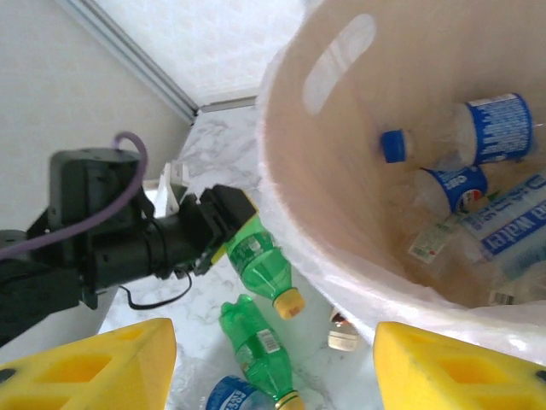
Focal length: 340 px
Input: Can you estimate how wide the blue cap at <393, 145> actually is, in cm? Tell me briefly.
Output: The true width of the blue cap at <393, 145> is 2.0 cm.
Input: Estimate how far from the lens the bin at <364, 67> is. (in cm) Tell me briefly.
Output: In camera coordinates, the bin at <364, 67> has a depth of 27.2 cm.
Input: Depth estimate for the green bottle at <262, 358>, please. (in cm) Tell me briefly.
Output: The camera is separated from the green bottle at <262, 358> by 39.8 cm.
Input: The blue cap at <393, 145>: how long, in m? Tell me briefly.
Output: The maximum extent of the blue cap at <393, 145> is roughly 0.029 m.
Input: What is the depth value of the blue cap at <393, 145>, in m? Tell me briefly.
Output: From where the picture was taken, the blue cap at <393, 145> is about 0.312 m away.
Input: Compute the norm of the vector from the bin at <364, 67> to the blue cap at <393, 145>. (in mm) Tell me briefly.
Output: The distance separating the bin at <364, 67> and the blue cap at <393, 145> is roughly 78 mm.
